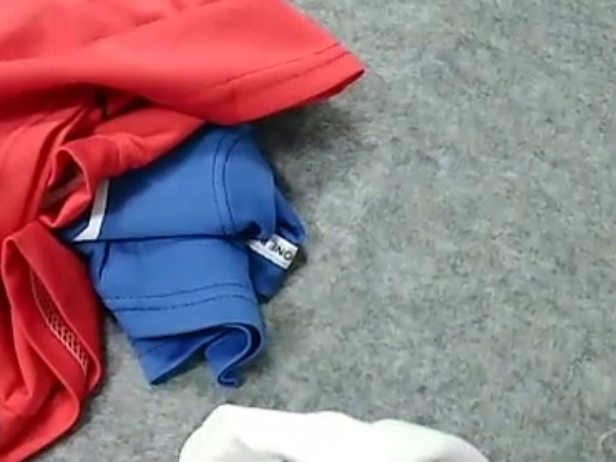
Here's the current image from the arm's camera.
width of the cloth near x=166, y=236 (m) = 0.088
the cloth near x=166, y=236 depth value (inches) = 12.5
